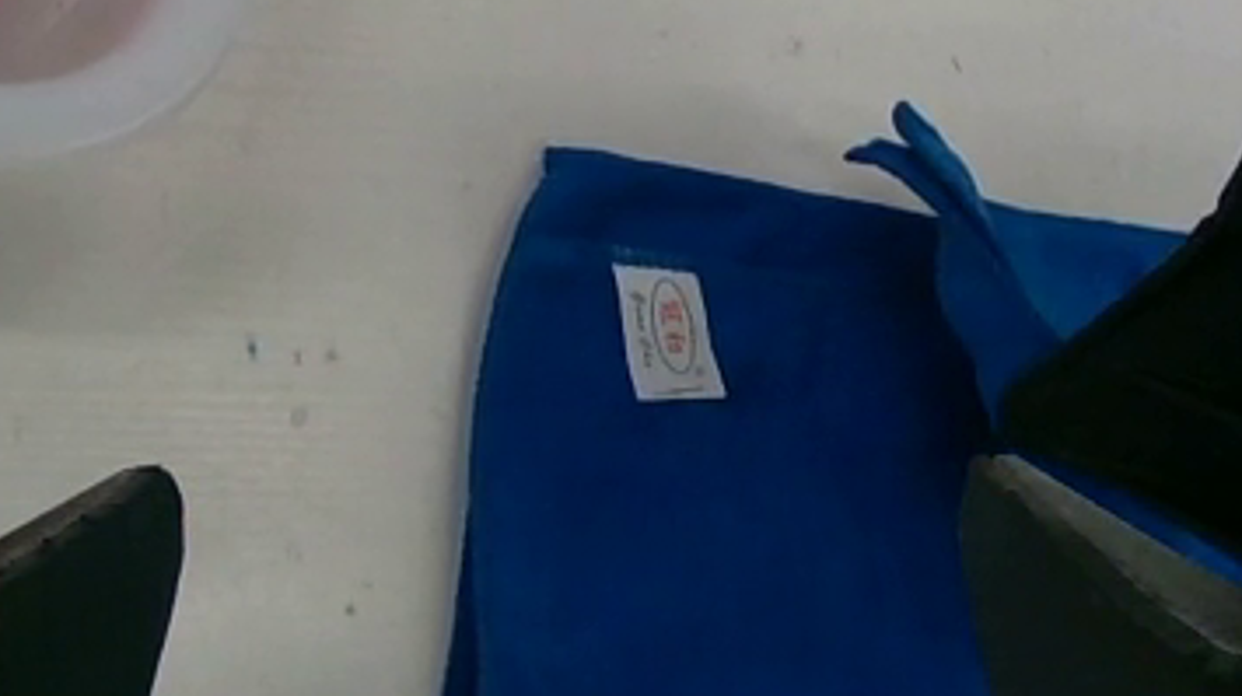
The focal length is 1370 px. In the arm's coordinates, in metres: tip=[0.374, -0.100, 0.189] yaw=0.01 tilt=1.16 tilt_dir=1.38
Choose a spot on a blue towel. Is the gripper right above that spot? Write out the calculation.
Blue towel: at (739, 375)
Going straight down, the gripper lands at: (277, 560)
Offset right in the picture ≈ 0.117 m
Offset up in the picture ≈ 0.051 m
Picture right, in the arm's axes = (cos(yaw), sin(yaw)) = (cos(0.01), sin(0.01)) = (1.000, 0.010)
Picture up, in the arm's axes = (-sin(yaw), cos(yaw)) = (-0.010, 1.000)
Move = offset right * picture right + offset up * picture up = 0.117 * (1.000, 0.010) + 0.051 * (-0.010, 1.000) = (0.116, 0.052) m
Goal = tip + move = (0.374, -0.100) + (0.116, 0.052) = (0.490, -0.048) m
Distance to move = sqrt(0.116^2 + 0.052^2) = 0.127 m
Lined up (within 0.02 m)? 0.127 >= 0.02, so no
